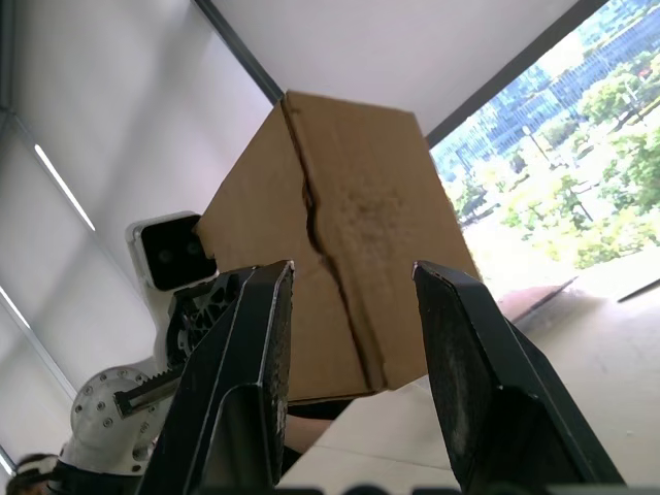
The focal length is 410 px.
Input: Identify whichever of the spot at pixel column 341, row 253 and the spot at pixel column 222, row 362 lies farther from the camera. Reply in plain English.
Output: The spot at pixel column 341, row 253 is deeper.
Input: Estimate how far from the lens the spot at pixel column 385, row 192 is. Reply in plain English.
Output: Somewhere near 132 millimetres.
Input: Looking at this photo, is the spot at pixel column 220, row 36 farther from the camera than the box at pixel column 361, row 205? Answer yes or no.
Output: Yes
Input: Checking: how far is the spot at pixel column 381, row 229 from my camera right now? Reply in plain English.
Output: 125 millimetres or so.
